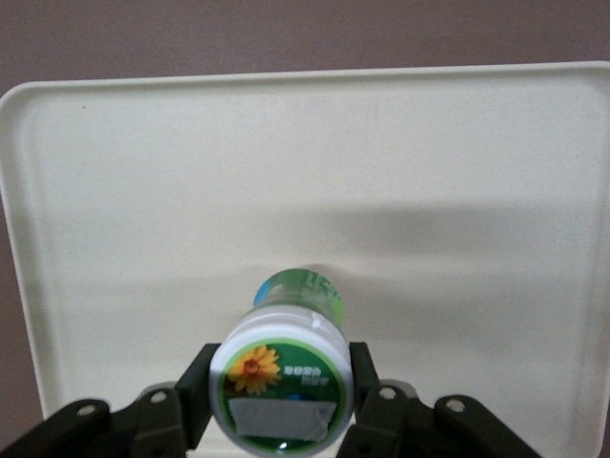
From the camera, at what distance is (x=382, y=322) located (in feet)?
0.80

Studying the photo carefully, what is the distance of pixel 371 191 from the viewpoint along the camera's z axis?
227mm

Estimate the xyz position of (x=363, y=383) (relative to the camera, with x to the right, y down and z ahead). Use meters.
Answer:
(0.017, 0.048, 0.113)

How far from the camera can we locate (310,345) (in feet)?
0.42

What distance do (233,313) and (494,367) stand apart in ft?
0.59

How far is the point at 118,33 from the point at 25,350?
0.23 metres

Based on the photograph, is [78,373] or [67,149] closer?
[67,149]

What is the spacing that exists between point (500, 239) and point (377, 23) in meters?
0.15

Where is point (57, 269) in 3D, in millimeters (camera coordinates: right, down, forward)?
(-173, 27, 249)

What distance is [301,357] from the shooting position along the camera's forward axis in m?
0.13

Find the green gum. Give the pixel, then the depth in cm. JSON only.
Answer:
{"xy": [282, 383], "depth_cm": 13.0}

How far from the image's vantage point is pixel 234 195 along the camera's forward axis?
0.23m

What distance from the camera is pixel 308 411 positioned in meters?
0.13

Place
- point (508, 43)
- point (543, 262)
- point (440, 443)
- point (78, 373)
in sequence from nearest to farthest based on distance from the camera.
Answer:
point (440, 443) < point (508, 43) < point (543, 262) < point (78, 373)

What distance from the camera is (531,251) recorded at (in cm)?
22.8

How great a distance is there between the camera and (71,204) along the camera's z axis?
240mm

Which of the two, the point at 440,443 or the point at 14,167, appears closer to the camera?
the point at 440,443

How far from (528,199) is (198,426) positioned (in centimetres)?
21.5
